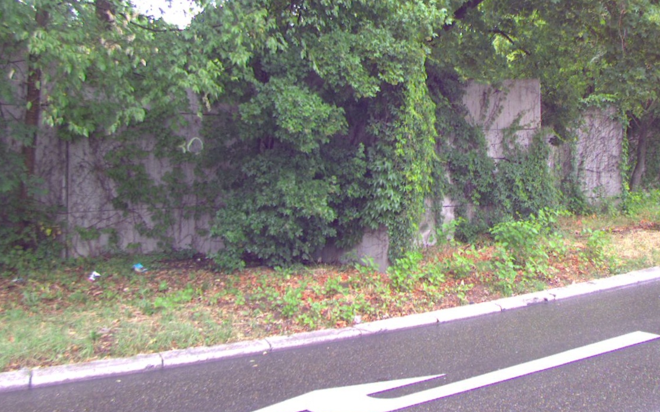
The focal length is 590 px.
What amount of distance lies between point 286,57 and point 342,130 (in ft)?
3.74

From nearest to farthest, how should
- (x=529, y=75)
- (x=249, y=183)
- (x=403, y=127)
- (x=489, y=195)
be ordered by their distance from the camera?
(x=403, y=127)
(x=249, y=183)
(x=489, y=195)
(x=529, y=75)

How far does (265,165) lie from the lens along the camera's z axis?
833 centimetres

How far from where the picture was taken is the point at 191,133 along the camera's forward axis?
985 cm

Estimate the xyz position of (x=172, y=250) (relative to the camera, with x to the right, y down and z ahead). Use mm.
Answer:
(-2473, 675, 9523)

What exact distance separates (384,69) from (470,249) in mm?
3807

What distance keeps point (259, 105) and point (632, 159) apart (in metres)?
15.7

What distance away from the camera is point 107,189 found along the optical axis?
30.3 ft

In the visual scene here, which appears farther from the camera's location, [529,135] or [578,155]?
[578,155]

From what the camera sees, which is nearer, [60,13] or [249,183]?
[60,13]

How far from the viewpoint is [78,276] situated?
25.5 feet

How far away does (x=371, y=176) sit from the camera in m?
8.33

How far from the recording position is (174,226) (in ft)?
32.4

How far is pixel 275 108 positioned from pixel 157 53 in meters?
1.40

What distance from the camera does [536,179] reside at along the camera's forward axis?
11.5m

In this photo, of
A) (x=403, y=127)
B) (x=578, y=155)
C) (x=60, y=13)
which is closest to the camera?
(x=60, y=13)

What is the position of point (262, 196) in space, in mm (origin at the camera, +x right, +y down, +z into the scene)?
(-881, -132, 7801)

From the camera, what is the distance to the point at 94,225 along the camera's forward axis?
9139 millimetres

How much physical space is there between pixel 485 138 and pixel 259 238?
18.8ft

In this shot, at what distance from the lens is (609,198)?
590 inches

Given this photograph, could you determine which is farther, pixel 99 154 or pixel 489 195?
pixel 489 195

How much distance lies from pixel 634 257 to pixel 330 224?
5.08 meters

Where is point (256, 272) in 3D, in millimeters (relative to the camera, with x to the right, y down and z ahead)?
(-912, 796, 7560)
